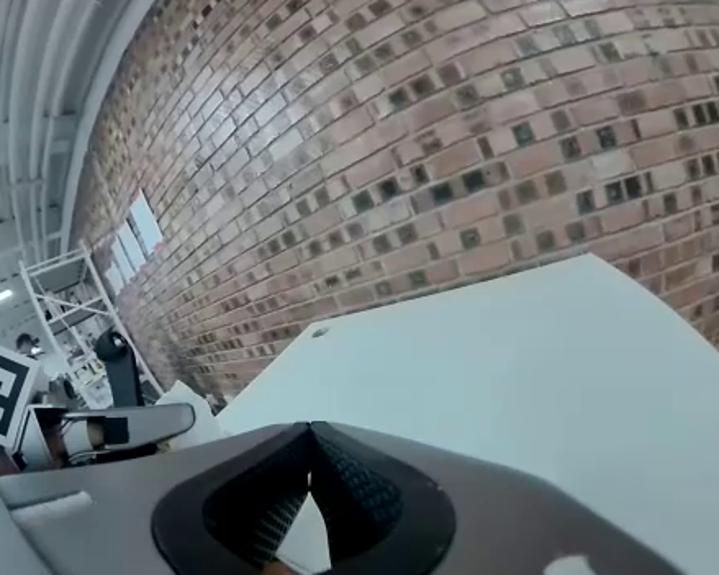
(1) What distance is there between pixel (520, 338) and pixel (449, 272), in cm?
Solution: I get 28.8 cm.
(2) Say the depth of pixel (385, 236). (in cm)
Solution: Maybe 64.4 cm.
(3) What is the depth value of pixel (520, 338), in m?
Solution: Maybe 0.360 m.
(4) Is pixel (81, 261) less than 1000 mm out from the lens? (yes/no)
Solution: no
